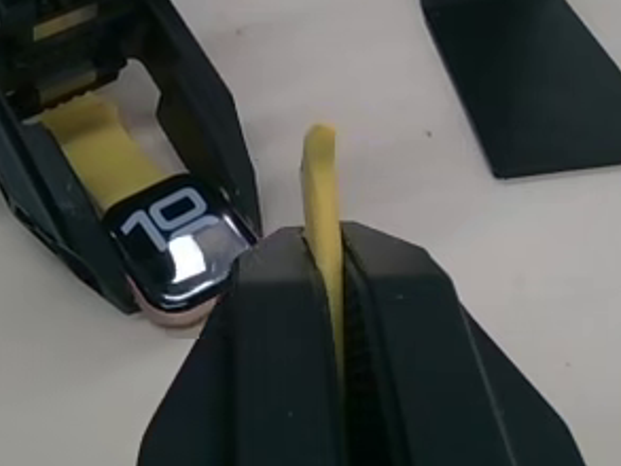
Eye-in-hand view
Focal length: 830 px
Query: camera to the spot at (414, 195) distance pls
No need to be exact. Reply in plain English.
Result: Its depth is about 231 millimetres.
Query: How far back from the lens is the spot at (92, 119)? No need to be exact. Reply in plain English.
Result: The camera is 241 millimetres from the spot at (92, 119).
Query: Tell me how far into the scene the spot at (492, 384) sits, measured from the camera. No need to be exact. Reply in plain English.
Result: Its depth is about 72 millimetres.
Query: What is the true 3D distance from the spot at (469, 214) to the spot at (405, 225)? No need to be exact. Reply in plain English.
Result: Straight line: 17 millimetres.
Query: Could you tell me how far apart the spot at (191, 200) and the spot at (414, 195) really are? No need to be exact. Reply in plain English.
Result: That's roughly 62 millimetres.
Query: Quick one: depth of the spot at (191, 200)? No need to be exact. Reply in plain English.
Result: Maybe 210 millimetres.
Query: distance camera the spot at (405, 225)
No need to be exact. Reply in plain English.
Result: That's 223 millimetres.
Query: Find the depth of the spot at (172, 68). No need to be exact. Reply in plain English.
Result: Its depth is about 226 millimetres.
